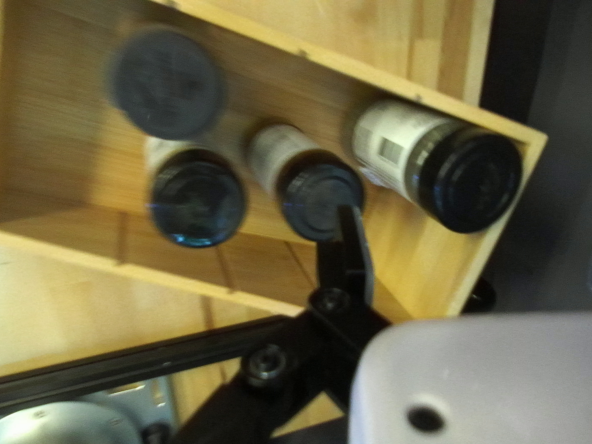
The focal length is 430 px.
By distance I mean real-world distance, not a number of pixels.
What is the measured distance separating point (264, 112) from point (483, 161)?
0.15 meters

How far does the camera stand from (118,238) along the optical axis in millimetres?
268

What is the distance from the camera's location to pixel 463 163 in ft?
0.70

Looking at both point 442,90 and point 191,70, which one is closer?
point 191,70

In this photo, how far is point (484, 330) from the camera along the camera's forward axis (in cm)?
8.8

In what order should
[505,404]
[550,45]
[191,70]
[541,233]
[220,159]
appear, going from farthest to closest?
[541,233]
[550,45]
[220,159]
[191,70]
[505,404]

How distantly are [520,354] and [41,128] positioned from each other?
27.7cm

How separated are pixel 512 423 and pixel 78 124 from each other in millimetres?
274

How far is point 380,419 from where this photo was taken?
7.3cm

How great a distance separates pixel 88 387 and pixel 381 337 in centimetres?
32.0

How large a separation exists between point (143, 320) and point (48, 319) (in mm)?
66

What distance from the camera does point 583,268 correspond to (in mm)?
465

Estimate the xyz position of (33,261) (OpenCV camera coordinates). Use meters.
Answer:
(-0.180, 0.027, 0.301)

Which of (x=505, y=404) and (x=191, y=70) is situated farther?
(x=191, y=70)

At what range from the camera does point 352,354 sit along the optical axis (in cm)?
9.9

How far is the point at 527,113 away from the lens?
0.50m

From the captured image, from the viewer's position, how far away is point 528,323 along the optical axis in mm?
90

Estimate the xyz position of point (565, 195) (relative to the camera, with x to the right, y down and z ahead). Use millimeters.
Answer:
(298, -29, 469)

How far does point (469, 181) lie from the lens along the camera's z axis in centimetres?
21.9

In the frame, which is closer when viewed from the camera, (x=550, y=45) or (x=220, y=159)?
(x=220, y=159)

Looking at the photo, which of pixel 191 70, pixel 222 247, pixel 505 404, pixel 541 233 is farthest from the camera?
pixel 541 233

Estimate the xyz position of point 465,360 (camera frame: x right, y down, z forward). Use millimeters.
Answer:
(32, 26, 81)

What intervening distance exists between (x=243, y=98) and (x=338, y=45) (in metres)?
0.08
